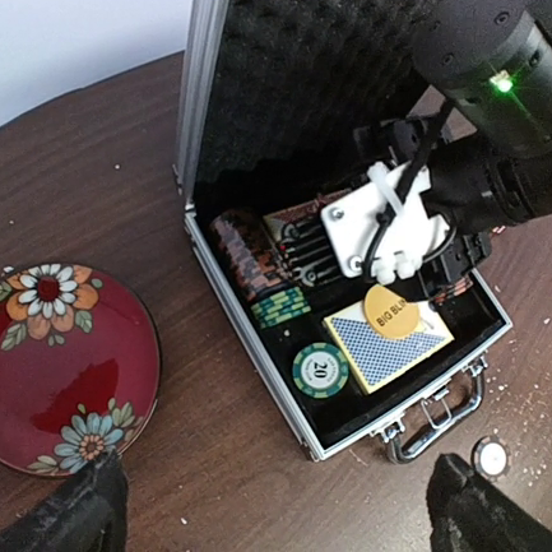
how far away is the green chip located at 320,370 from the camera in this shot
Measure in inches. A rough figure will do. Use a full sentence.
The green chip located at 320,370 sits 12 inches from the camera.
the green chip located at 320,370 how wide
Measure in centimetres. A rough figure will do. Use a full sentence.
A gripper closing on the green chip located at 320,370 needs an opening of about 4 centimetres.
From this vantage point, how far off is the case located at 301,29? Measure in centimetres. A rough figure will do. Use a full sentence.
The z-distance from the camera to the case located at 301,29 is 22 centimetres.
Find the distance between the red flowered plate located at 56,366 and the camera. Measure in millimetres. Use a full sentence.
The red flowered plate located at 56,366 lies at roughly 273 millimetres from the camera.
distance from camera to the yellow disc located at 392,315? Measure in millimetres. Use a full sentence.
The distance between the lens and the yellow disc located at 392,315 is 315 millimetres.
